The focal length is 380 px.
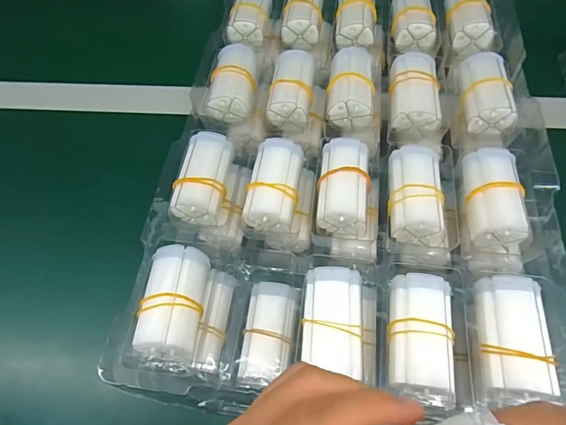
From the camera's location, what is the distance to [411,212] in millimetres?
255

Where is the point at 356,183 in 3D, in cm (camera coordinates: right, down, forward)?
(5.2, -2.0, 26.9)

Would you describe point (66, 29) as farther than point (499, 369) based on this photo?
Yes

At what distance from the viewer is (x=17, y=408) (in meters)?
0.277

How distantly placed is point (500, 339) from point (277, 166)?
6.94 inches

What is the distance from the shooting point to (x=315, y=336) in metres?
0.226

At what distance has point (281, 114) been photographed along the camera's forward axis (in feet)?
1.029

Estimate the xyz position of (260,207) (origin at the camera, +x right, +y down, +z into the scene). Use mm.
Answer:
(-16, -3, 266)

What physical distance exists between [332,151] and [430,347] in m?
0.147

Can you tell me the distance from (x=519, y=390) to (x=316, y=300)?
117 millimetres

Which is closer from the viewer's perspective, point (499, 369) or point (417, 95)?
point (499, 369)

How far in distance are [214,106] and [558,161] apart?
32.3 centimetres

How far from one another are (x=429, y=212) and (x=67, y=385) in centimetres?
28.7

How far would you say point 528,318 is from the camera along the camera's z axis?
21.9 cm

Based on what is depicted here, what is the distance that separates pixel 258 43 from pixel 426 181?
22.3cm

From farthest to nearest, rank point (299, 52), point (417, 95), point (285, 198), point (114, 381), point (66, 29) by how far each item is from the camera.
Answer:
point (66, 29) → point (299, 52) → point (417, 95) → point (285, 198) → point (114, 381)

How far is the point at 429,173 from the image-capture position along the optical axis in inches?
10.61

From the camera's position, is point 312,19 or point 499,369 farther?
point 312,19

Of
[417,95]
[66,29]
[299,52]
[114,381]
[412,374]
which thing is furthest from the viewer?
[66,29]

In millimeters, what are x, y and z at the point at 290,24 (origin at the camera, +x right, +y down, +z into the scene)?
(7, -178, 363)

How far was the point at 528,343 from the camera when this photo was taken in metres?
0.211

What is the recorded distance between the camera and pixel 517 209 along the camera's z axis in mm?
249

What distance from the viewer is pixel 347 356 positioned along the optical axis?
0.718 feet
